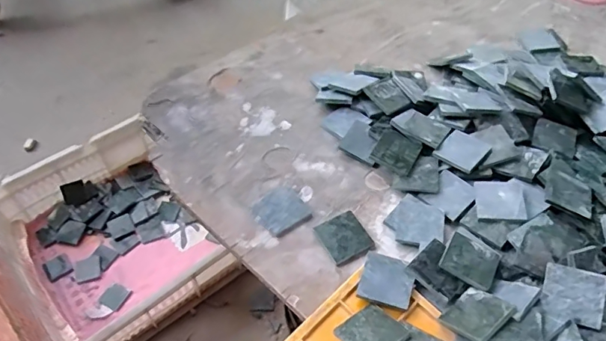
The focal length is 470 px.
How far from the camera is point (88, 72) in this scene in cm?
120.8

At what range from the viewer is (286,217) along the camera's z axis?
51.7 cm

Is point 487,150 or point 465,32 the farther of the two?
point 465,32

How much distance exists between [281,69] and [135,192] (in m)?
0.552

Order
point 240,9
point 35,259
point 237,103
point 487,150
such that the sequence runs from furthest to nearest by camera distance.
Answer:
point 240,9 > point 35,259 > point 237,103 > point 487,150

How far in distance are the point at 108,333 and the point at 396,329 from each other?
1.866 feet

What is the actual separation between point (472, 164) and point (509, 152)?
5.6cm

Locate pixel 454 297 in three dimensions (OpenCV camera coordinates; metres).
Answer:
(0.142, 0.119, 0.441)

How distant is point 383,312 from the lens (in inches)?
17.05

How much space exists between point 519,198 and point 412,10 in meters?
0.398

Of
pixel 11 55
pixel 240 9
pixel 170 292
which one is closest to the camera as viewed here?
pixel 170 292

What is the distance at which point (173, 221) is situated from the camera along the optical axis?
3.449 feet

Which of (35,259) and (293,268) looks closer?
(293,268)

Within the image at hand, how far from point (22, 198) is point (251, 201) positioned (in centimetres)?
64.3

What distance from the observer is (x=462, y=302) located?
437mm

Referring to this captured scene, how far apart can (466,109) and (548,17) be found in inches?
13.18

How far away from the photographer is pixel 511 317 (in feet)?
1.325

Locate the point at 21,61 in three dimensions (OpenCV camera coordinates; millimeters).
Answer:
(-703, -272, 1173)

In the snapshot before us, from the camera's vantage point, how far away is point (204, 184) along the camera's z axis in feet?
1.796

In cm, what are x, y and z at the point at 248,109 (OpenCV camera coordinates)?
(-7.2, -8.1, 62.3)

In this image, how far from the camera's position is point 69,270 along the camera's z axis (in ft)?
3.172

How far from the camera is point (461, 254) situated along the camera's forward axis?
45.6 cm

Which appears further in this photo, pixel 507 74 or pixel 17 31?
pixel 17 31
